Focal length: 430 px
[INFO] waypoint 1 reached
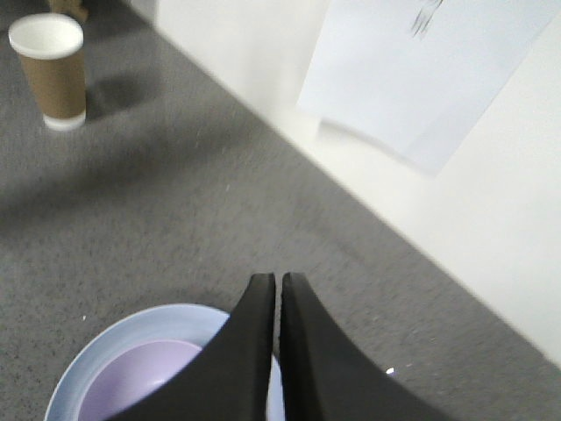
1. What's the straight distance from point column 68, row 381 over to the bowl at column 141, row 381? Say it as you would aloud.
six centimetres
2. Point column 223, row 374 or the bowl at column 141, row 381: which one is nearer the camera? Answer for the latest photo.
point column 223, row 374
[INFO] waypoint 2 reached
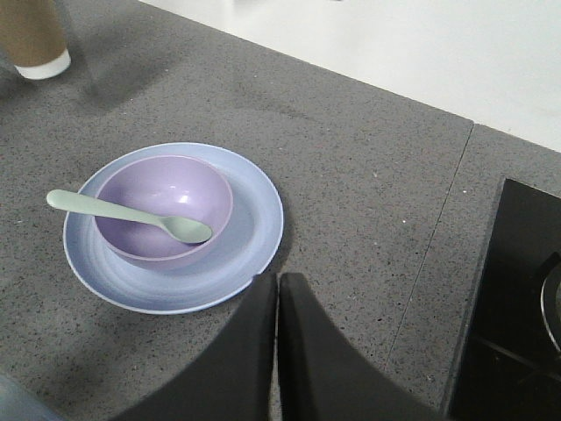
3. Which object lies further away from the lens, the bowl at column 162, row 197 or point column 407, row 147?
point column 407, row 147
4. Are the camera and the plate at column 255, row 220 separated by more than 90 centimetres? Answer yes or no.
no
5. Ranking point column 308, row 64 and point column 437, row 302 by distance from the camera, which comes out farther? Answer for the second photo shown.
point column 308, row 64
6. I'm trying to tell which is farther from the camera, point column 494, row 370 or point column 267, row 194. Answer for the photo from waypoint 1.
point column 267, row 194
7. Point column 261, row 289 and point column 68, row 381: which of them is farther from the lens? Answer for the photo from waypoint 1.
point column 68, row 381
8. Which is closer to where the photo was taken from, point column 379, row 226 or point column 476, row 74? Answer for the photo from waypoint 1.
point column 476, row 74
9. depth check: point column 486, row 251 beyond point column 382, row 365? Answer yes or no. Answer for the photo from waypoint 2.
yes
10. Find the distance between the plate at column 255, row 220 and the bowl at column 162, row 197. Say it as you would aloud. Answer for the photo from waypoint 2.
ten centimetres
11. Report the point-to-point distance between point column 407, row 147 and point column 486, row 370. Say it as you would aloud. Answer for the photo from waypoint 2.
thirty centimetres
